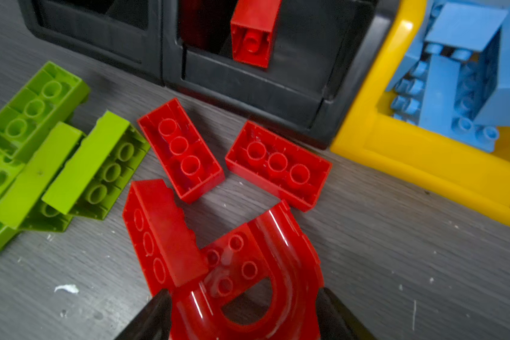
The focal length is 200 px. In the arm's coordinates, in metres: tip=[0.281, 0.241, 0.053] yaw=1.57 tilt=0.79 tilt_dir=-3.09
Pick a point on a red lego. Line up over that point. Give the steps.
Red lego: pixel (267, 160)
Spot straight below the gripper: (246, 289)
Error right in the image ≈ 0.016 m
Error up in the image ≈ 0.076 m
Image right, in the arm's axes = (cos(yaw), sin(yaw)) = (cos(1.57), sin(1.57)) = (0.001, 1.000)
Image up, in the arm's axes = (-sin(yaw), cos(yaw)) = (-1.000, 0.001)
Move = error right × image right + error up × image up = 0.016 × (0.001, 1.000) + 0.076 × (-1.000, 0.001) = (-0.076, 0.016) m
New position = tip + move = (0.281, 0.241) + (-0.076, 0.016) = (0.205, 0.257) m
Distance to move = √((-0.076)² + 0.016²) = 0.078 m
Lined up already (within 0.02 m)? 0.078 ≥ 0.02, so no
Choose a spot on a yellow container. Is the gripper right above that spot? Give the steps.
Yellow container: pixel (421, 149)
Spot straight below the gripper: (246, 289)
Error right in the image ≈ 0.100 m
Error up in the image ≈ 0.069 m
Image right, in the arm's axes = (cos(yaw), sin(yaw)) = (cos(1.57), sin(1.57)) = (0.001, 1.000)
Image up, in the arm's axes = (-sin(yaw), cos(yaw)) = (-1.000, 0.001)
Move = error right × image right + error up × image up = 0.100 × (0.001, 1.000) + 0.069 × (-1.000, 0.001) = (-0.069, 0.100) m
New position = tip + move = (0.281, 0.241) + (-0.069, 0.100) = (0.212, 0.341) m
Distance to move = √((-0.069)² + 0.100²) = 0.121 m
Lined up (within 0.02 m)? 0.121 ≥ 0.02, so no
